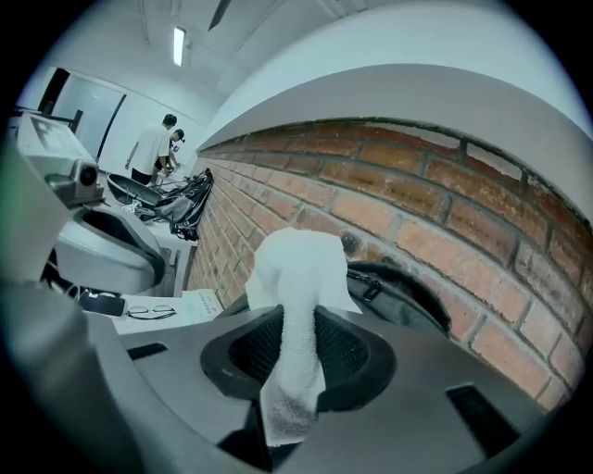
Question: What is the distance between the white cloth located at <299, 277> and the surface at <403, 195>, measured point to point, in centimeters? Just the number.
Answer: 19.7

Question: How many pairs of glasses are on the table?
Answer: There is one pair of glasses on the table.

Question: Given the paper sheet located at <200, 304> and the surface at <364, 199>, return the one farther from the camera.
Answer: paper sheet located at <200, 304>

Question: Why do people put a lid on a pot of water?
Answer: A lid traps heat so the water boils faster.

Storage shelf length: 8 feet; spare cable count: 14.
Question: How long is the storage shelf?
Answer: The storage shelf is 8 feet long.

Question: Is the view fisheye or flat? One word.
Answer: Fisheye

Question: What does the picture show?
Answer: A fisheye view shows a gripper with a piece of white material between its dark jaws, beside a brick wall in a room with people in the background.

Question: For this image, determine the depth of the white cloth located at <299, 277>. Use centimeters. Just the number.
Answer: 10.7

